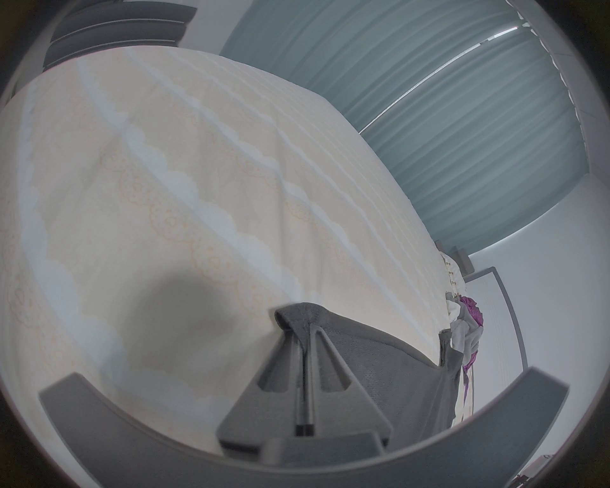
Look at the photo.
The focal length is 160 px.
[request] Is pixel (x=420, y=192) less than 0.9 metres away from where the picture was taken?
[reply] no
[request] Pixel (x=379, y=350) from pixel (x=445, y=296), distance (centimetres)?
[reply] 68.6 centimetres
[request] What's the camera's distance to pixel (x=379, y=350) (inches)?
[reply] 4.5 inches
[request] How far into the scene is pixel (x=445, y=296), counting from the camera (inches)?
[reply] 21.2 inches
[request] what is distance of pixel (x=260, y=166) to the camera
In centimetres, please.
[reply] 12.7 centimetres
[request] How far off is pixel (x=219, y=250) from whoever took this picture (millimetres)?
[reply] 78 millimetres
